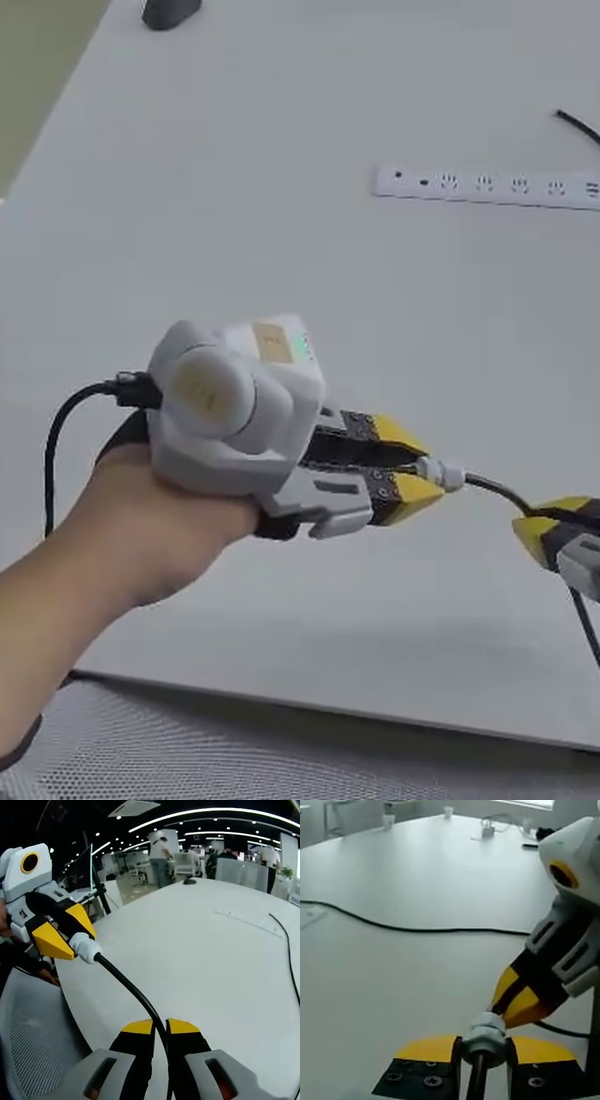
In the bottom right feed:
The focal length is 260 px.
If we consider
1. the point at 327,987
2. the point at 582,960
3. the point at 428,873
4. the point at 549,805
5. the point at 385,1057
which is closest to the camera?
the point at 582,960

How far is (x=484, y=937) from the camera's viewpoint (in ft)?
1.70

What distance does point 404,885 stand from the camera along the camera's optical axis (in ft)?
2.33

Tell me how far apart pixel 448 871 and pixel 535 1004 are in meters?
0.69

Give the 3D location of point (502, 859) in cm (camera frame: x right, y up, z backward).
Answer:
(20.7, 36.1, -97.3)

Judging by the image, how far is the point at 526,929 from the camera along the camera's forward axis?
21.58 inches

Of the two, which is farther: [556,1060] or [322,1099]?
[322,1099]

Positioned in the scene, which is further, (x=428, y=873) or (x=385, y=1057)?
(x=428, y=873)

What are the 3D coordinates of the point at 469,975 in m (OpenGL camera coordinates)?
(0.032, -0.042, -0.424)

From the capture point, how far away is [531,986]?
0.21 meters

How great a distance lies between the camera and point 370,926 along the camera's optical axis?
20.70 inches

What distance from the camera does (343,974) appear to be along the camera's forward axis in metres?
0.41

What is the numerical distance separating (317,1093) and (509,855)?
104.5 centimetres

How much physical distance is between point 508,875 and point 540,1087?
825 mm

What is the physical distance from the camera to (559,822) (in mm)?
1936

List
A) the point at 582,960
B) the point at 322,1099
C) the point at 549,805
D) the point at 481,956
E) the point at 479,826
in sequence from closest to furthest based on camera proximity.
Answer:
the point at 582,960 → the point at 322,1099 → the point at 481,956 → the point at 479,826 → the point at 549,805

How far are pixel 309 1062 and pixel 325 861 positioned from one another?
0.81 meters

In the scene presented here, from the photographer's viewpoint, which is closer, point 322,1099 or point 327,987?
point 322,1099

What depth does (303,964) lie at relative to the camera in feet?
1.36

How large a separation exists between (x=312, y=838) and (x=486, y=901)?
3.61 meters

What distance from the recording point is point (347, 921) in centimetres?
53.7

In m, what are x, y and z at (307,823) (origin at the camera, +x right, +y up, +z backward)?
(-2.100, 1.698, -2.983)

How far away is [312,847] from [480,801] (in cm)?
179.7
